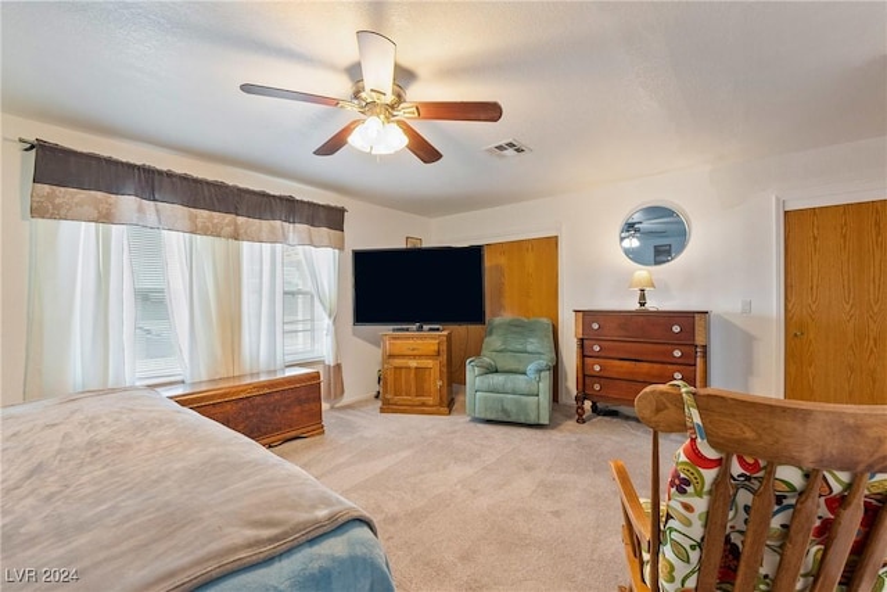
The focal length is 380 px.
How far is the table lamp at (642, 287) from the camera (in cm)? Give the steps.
Edges: (635, 271), (648, 308)
Real span: about 35.4 cm
Span in pixels = sqrt((648 - 635)^2 + (308 - 271)^2) = 39 px
Distance = focal length * real span / span in pixels = 380 * 35.4 / 39 = 344.9 cm
